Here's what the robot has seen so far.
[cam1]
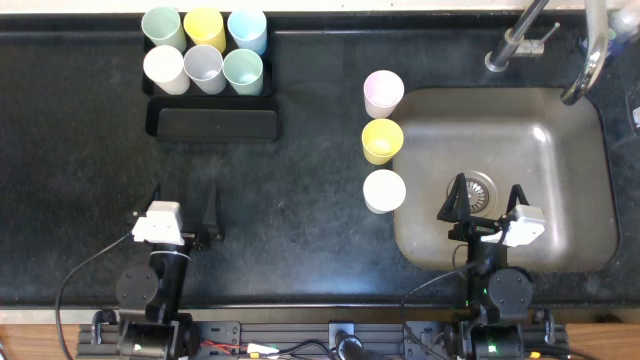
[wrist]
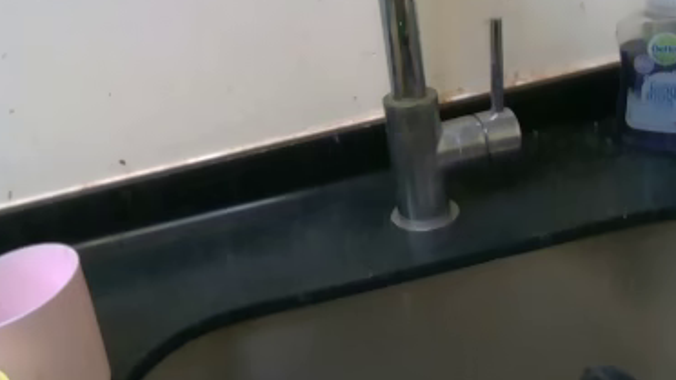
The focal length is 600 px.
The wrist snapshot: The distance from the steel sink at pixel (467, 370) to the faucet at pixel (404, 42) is 20.5 centimeters.
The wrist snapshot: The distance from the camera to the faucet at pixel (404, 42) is 36.0 centimeters.
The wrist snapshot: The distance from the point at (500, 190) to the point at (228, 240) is 19.6 centimeters.
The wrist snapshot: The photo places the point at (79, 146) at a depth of 45.2 centimeters.
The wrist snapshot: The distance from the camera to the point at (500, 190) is 42.7 centimeters.
